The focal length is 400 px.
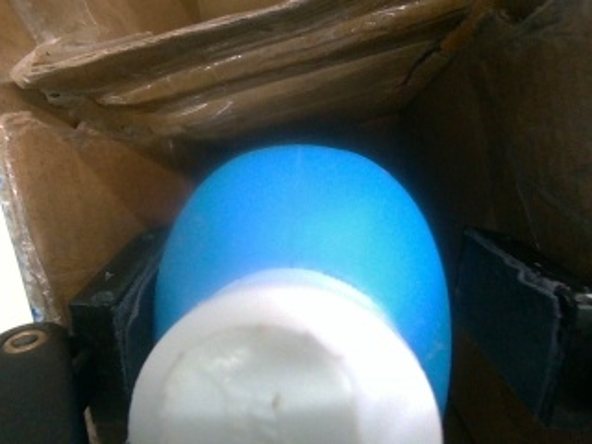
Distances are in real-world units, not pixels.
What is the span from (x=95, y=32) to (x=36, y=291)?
0.064m

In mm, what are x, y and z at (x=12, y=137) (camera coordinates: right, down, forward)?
(-50, -15, 68)

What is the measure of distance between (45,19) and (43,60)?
1.2cm

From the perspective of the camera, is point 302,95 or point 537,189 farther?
point 302,95

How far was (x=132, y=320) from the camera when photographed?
0.065 metres

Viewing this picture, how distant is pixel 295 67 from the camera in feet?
0.349

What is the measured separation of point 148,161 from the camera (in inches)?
4.57

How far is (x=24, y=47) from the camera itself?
2.95 inches

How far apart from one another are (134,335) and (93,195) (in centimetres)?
3.7

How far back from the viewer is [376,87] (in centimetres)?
14.4

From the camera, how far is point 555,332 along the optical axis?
65 mm

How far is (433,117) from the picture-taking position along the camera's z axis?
5.95 inches

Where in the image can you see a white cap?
(287,369)

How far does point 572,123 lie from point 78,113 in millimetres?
99

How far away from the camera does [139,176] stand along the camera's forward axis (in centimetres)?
10.9

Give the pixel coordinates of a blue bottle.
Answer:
(308, 230)

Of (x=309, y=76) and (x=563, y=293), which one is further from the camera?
(x=309, y=76)

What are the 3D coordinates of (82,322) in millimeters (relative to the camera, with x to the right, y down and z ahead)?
(-33, 16, 61)

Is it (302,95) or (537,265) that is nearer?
(537,265)
